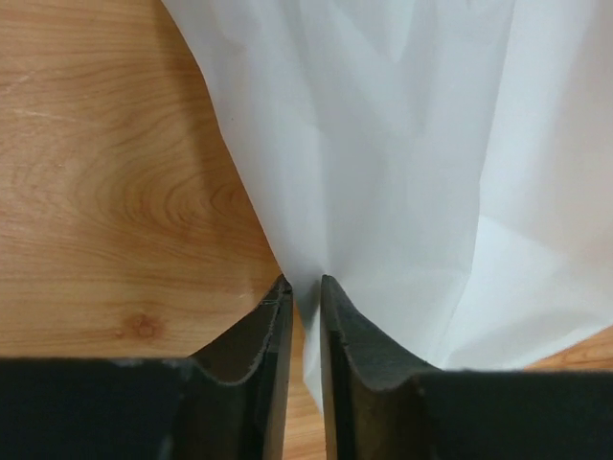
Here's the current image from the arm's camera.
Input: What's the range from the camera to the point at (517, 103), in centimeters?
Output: 19.9 centimeters
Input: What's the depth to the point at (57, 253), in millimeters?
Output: 135 millimeters
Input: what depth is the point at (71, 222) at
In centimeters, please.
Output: 13.5 centimeters
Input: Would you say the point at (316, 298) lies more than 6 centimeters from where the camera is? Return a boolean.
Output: True
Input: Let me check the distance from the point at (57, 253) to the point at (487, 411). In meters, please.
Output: 0.141 meters
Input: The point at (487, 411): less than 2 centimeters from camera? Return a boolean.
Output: False
